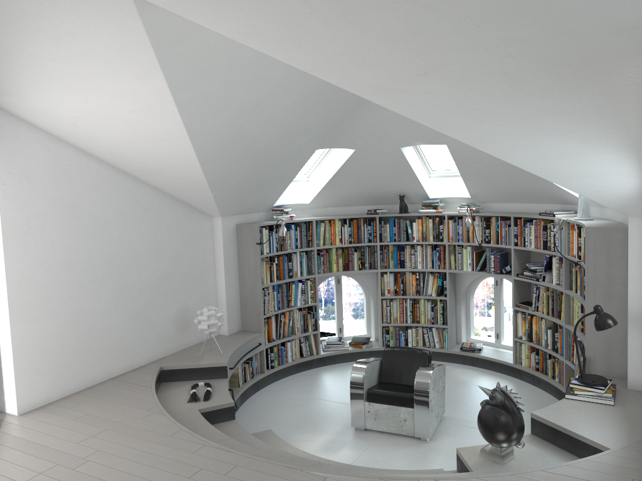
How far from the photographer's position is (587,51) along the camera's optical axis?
8.75 ft

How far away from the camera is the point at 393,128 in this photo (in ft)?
21.1

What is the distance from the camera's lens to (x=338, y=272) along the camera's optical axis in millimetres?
7661

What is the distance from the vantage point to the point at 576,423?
4.13 meters

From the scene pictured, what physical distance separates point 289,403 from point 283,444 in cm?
136

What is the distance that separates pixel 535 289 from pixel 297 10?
5.02m

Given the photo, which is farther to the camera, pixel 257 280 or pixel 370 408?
pixel 257 280

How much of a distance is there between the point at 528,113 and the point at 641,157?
92 cm

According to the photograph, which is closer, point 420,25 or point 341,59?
point 420,25

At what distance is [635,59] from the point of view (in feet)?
8.74

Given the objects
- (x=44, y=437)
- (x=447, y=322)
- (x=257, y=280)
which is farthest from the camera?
(x=447, y=322)

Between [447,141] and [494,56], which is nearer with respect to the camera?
[494,56]

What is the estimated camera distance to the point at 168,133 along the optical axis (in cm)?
450

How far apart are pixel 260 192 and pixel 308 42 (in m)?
3.86

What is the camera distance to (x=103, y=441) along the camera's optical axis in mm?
4146

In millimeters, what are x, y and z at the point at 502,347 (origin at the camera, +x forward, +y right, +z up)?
(7585, 2477, -1687)

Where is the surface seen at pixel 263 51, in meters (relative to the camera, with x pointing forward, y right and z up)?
(3.12, -0.32, 0.97)

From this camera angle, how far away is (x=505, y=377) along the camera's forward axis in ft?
22.9

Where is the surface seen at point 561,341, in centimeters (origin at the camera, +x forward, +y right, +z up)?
(617, 267, -130)

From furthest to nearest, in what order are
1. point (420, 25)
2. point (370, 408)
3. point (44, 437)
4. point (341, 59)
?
point (370, 408)
point (44, 437)
point (341, 59)
point (420, 25)

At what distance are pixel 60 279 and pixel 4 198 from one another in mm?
880

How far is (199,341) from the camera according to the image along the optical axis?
6.63m

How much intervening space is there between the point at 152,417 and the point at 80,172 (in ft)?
7.66
